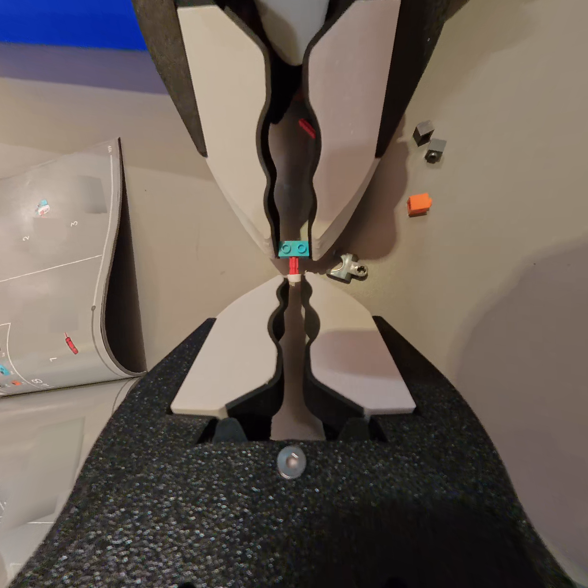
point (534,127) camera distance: 5.3 in
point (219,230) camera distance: 6.6 in
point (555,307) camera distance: 5.1 in
